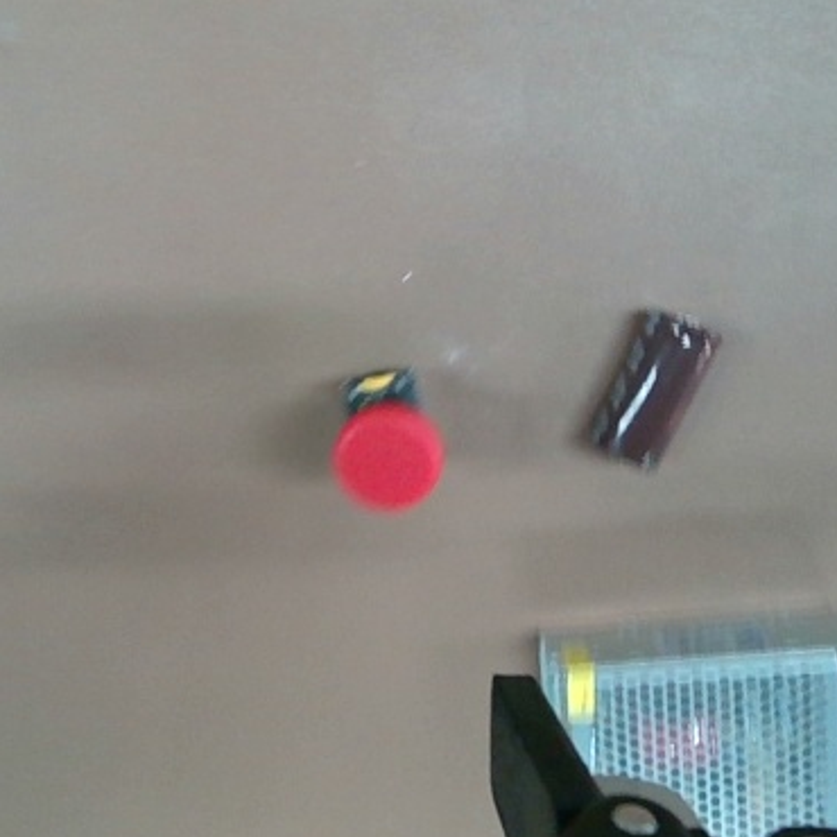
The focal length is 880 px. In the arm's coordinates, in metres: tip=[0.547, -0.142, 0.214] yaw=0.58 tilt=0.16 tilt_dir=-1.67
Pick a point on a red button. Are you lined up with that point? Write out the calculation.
Red button: at (387, 449)
Spot straight below the gripper: (319, 402)
Gap right in the image ≈ 0.029 m
Gap up in the image ≈ 0.002 m
Image right, in the arm's axes = (cos(yaw), sin(yaw)) = (cos(0.58), sin(0.58)) = (0.836, 0.548)
Image up, in the arm's axes = (-sin(yaw), cos(yaw)) = (-0.548, 0.836)
Move = gap right × image right + gap up × image up = 0.029 × (0.836, 0.548) + 0.002 × (-0.548, 0.836) = (0.023, 0.018) m
Target = tip + move = (0.547, -0.142) + (0.023, 0.018) = (0.570, -0.124) m
Distance to move = √(0.023² + 0.018²) = 0.029 m
Lined up (within 0.02 m)? 0.029 ≥ 0.02, so no
